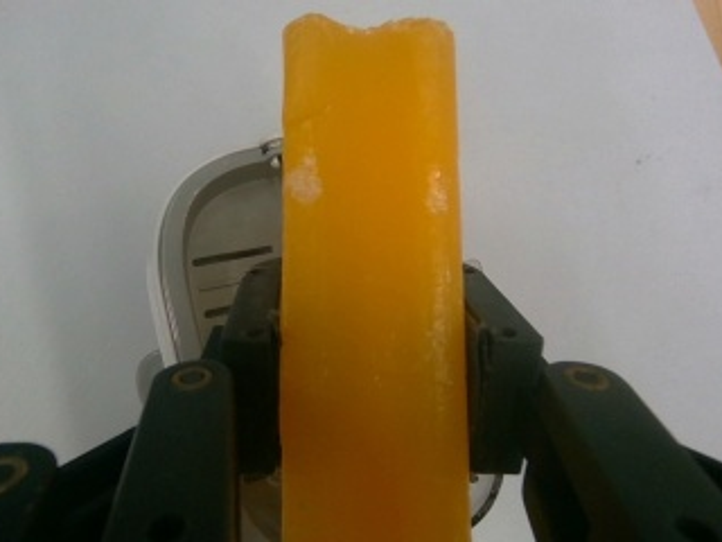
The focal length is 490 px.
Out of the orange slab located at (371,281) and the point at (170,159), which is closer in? the orange slab located at (371,281)
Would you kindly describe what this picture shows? A long, waxy-looking orange bar stands out between the dark jaws of a gripper, with a grey, rounded container partly hidden behind it on a white surface.
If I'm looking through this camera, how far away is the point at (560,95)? 21.9 cm
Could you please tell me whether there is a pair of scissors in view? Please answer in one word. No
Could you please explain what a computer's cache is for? A cache keeps frequently used data close at hand so that the computer can get to it more quickly.
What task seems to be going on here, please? A gripper seems to be holding an orange bar above a grey container on a white surface.
